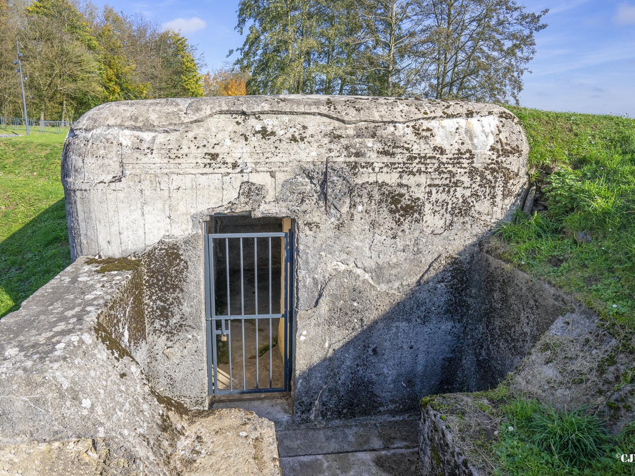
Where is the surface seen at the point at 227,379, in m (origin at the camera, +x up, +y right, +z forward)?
(-1.77, -1.12, 4.99)

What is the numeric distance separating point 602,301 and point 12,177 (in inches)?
527

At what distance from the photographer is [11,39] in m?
22.3

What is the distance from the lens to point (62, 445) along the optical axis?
6.37 ft

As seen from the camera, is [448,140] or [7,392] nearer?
[7,392]

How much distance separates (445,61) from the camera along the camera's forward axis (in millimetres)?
15268

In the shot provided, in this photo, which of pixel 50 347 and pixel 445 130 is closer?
pixel 50 347

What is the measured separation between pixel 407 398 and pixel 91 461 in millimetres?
3231

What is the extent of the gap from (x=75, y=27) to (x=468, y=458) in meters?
31.8

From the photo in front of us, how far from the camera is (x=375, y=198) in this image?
378cm

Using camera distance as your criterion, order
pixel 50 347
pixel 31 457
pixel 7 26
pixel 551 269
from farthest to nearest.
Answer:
pixel 7 26 > pixel 551 269 > pixel 50 347 > pixel 31 457

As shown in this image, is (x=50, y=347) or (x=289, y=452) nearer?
(x=50, y=347)

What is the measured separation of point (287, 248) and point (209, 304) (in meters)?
0.96

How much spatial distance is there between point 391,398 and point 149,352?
8.25 feet

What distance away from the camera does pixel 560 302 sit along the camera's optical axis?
124 inches

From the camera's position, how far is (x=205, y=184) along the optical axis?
11.5 feet

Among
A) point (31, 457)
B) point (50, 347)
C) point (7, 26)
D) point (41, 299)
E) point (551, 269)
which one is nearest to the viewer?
point (31, 457)

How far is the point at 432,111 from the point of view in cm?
380

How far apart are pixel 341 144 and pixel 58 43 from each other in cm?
2582

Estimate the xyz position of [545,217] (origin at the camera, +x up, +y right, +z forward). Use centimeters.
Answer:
(20, 227, 403)

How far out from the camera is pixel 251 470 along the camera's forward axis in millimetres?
2452

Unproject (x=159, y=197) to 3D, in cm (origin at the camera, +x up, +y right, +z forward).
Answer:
(35, -139, 350)

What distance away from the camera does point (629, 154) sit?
181 inches
